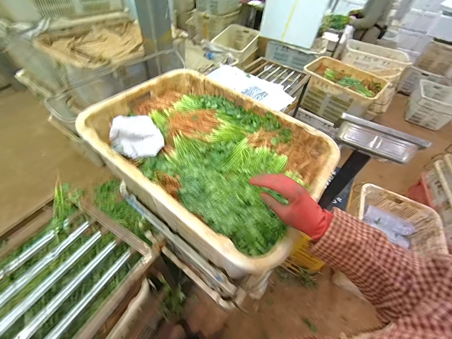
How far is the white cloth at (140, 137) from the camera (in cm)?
62.1
